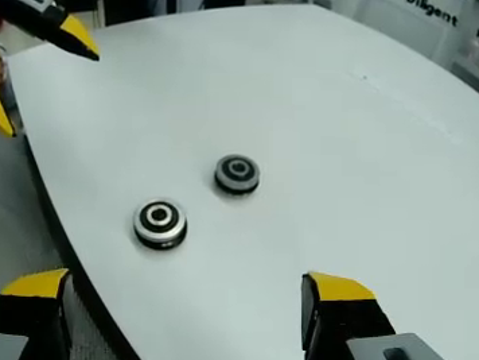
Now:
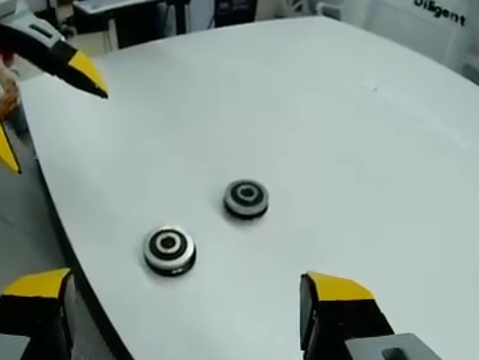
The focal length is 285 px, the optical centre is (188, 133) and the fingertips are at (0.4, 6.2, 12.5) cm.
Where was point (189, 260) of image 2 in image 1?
[179, 233]
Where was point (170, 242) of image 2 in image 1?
[161, 214]
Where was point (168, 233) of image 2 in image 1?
[159, 206]
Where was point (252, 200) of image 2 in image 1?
[243, 175]
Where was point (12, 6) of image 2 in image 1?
out of view
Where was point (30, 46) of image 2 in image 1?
[21, 11]
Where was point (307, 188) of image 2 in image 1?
[297, 167]
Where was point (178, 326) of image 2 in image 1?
[169, 302]
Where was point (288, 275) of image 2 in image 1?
[278, 259]
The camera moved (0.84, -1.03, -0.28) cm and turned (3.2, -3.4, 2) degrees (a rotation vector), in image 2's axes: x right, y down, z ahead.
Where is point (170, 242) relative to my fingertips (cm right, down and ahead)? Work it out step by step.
Match in image 1: (161, 214)
Lens distortion: too large to triangulate
Estimated depth ~ 21.9 cm
Right of the camera ~ -1.4 cm
Down from the camera ~ 8.8 cm
From the fingertips = (right, down, depth) - fingertips = (-1.4, 8.8, 21.9) - (0.4, 6.2, 12.5) = (-1.8, 2.6, 9.4) cm
Would the fingertips close on that exact spot? no
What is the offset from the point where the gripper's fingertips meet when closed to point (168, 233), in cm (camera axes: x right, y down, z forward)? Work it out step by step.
Match in image 1: (159, 206)
Lens distortion: small
Without the rotation = (159, 206) rotated by (-3.2, 3.4, -2) degrees = (179, 224)
Shift in x = 179 - 168 = 11 px
Pixels from centre = 179 - 188 = -9 px
Depth = (focal length * move right - pixels from centre * move ahead) / shift = (285 * 0.84 - (-9) * (-0.28)) / 11 = (239.4 - 2.52) / 11 = 236.88 / 11 = 21.5 cm
Right of the camera ~ -1.5 cm
Down from the camera ~ 7.9 cm
From the fingertips = (right, down, depth) - fingertips = (-1.5, 7.9, 21.5) - (0.4, 6.2, 12.5) = (-1.9, 1.7, 9.0) cm
Would the fingertips close on that exact spot? no
